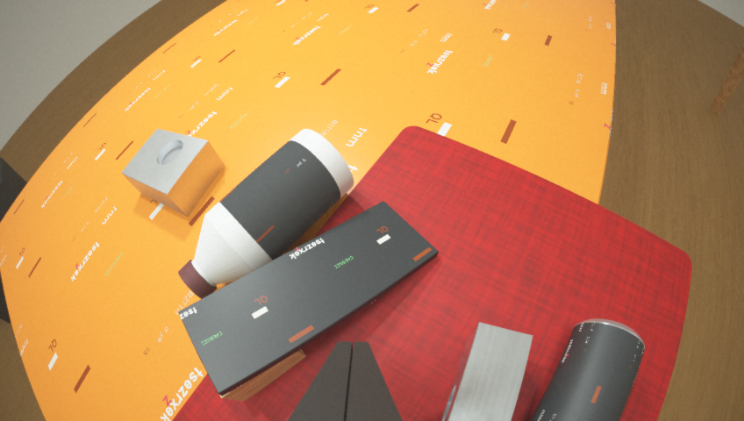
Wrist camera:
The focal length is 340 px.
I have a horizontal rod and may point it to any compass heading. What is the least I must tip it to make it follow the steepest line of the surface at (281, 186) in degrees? 27
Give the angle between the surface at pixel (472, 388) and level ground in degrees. 0
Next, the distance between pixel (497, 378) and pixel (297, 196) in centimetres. 17.1
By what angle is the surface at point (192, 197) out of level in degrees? 90
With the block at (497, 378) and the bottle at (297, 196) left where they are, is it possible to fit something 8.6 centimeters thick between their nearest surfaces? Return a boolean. True
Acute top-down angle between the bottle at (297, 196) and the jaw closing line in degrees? 47
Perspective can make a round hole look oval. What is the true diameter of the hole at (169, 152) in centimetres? 3.4
